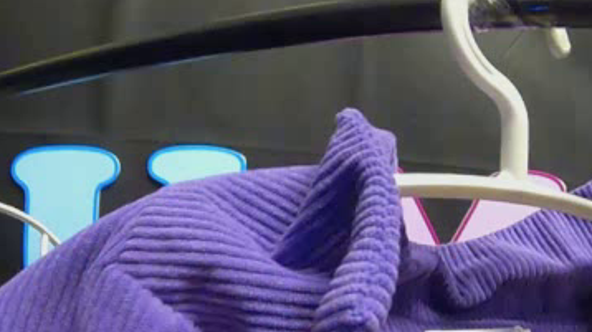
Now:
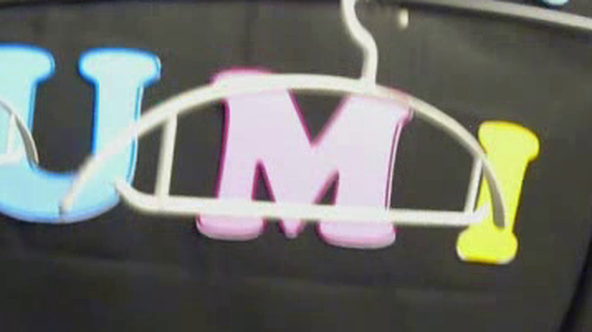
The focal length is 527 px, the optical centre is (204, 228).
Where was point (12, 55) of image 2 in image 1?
[71, 157]
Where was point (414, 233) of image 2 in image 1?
out of view
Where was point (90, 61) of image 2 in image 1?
[161, 162]
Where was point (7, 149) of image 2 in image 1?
hidden
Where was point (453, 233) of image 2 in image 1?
out of view
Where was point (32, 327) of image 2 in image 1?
out of view
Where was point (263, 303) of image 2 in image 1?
out of view
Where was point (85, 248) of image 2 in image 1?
out of view
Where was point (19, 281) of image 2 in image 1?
out of view
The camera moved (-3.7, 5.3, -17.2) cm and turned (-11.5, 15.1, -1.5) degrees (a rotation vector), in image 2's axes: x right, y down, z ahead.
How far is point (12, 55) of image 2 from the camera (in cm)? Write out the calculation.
Same point in image 1: (71, 157)
Lens distortion: too large to triangulate
Depth ≈ 76.8 cm
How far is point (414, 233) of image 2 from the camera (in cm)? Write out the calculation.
Same point in image 1: out of view, so can't triangulate
Depth ≈ 85.3 cm
